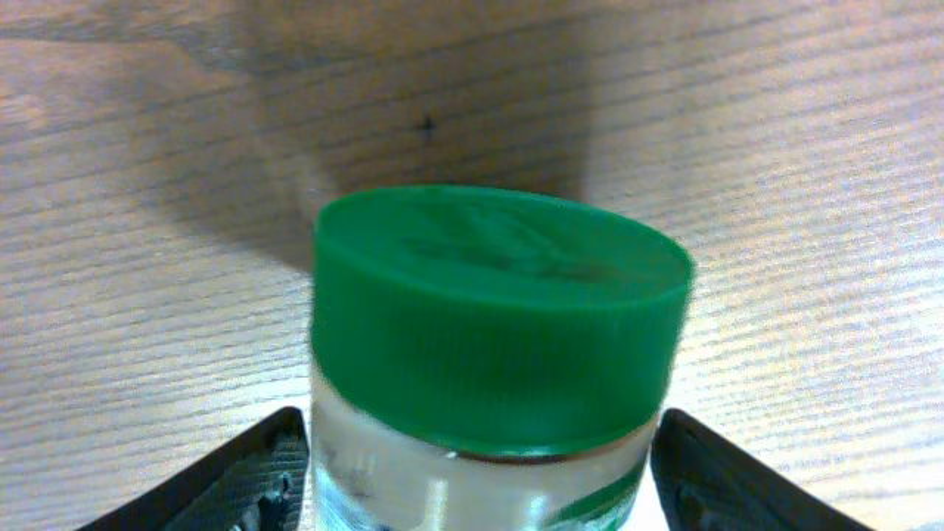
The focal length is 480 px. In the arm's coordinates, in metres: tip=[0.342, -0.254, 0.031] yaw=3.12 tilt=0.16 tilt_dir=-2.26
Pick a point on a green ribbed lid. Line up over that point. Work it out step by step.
Green ribbed lid: pixel (522, 376)
Where the gripper would land: (471, 435)
Offset right in the image ≈ 0.006 m
Offset up in the image ≈ 0.025 m
Image right, in the arm's axes = (cos(yaw), sin(yaw)) = (cos(3.12), sin(3.12)) = (-1.000, 0.022)
Image up, in the arm's axes = (-sin(yaw), cos(yaw)) = (-0.022, -1.000)
Move = offset right × image right + offset up × image up = 0.006 × (-1.000, 0.022) + 0.025 × (-0.022, -1.000) = (-0.007, -0.025) m
Target = tip + move = (0.342, -0.254) + (-0.007, -0.025) = (0.335, -0.279) m
Length of the move = √((-0.007)² + (-0.025)²) = 0.026 m
Lined up before moving (within 0.02 m)? 0.026 ≥ 0.02, so no
